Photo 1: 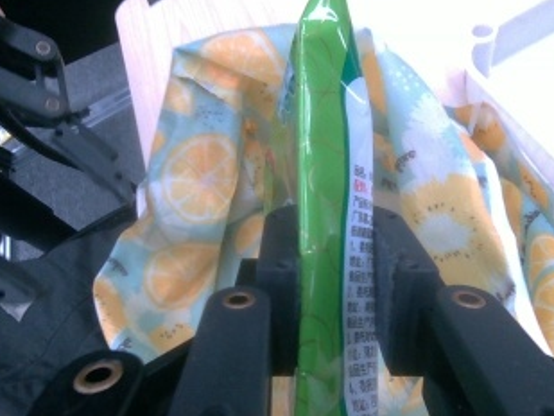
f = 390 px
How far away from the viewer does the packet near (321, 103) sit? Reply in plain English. 8.6 centimetres from the camera.
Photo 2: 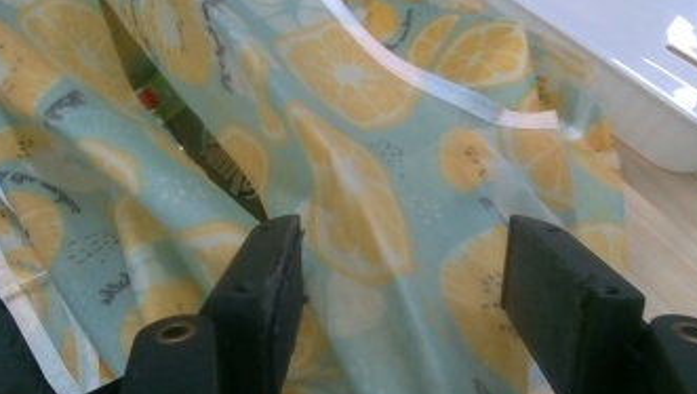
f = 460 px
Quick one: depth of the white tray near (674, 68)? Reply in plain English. About 23.4 centimetres.
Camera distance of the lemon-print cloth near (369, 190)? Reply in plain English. 12.5 centimetres.
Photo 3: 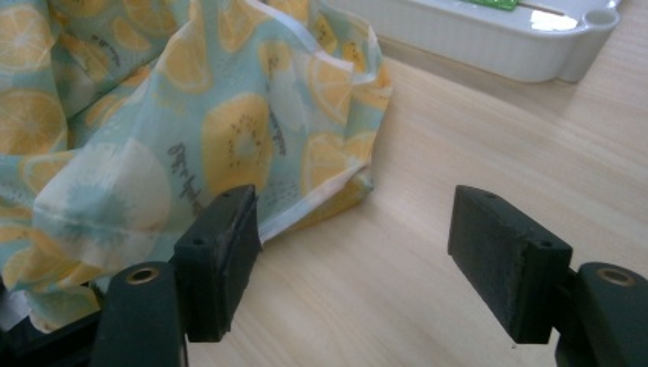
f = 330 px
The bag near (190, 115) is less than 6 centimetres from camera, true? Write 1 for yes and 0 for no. 0
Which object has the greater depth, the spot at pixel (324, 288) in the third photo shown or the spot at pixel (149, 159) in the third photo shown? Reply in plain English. It's the spot at pixel (324, 288) in the third photo shown.
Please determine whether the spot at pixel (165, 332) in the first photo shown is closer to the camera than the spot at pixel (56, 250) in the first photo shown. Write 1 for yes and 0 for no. 1
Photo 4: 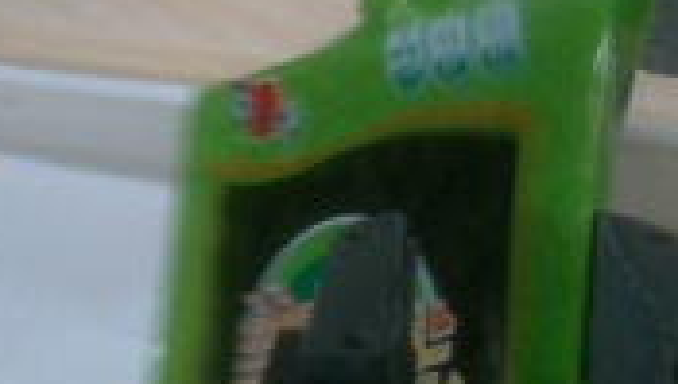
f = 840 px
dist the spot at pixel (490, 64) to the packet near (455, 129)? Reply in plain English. Straight line: 1.1 centimetres.
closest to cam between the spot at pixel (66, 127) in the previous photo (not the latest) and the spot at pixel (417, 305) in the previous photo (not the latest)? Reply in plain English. The spot at pixel (417, 305) in the previous photo (not the latest).
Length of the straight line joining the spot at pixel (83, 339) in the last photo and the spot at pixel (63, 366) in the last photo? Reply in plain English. About 0.8 centimetres, straight-line.
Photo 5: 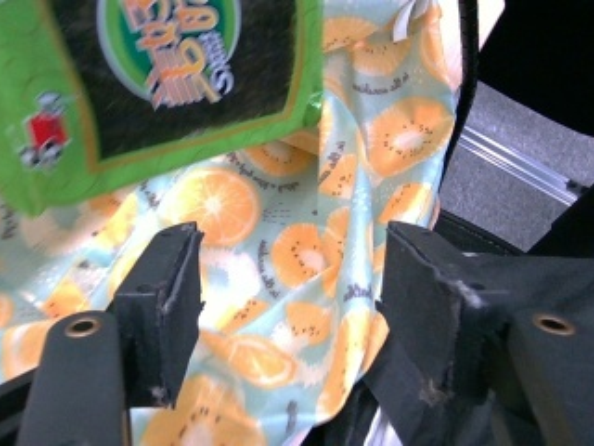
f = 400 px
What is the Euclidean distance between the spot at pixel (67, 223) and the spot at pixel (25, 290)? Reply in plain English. About 4.1 centimetres, straight-line.
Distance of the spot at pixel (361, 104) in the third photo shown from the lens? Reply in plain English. The depth is 18.9 centimetres.
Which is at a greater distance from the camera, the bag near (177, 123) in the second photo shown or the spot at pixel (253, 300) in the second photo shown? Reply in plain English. The bag near (177, 123) in the second photo shown is further.
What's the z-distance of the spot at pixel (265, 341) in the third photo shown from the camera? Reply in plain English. The camera is 16.5 centimetres from the spot at pixel (265, 341) in the third photo shown.
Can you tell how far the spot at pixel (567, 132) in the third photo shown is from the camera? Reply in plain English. Approximately 17.6 centimetres.
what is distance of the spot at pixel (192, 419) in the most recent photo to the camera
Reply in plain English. Somewhere near 12.6 centimetres.
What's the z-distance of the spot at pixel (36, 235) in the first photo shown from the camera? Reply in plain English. The spot at pixel (36, 235) in the first photo shown sits about 48.0 centimetres away.
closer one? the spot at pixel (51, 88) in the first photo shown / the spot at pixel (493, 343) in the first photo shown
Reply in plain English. the spot at pixel (493, 343) in the first photo shown
